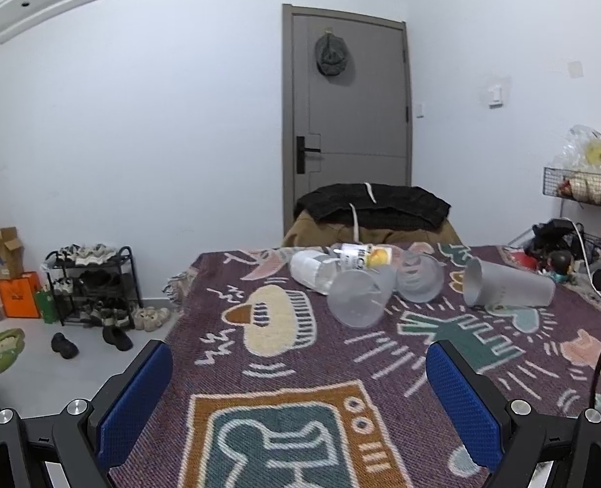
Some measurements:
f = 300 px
How far does the camera sit from the spot at pixel (314, 283)? Answer: around 53.0 centimetres
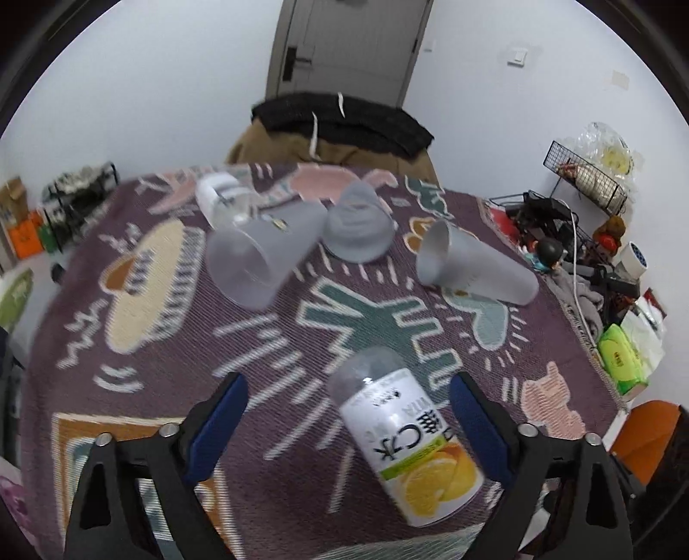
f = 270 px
How far does the camera sit from the spot at pixel (416, 465)? Answer: around 13.3 centimetres
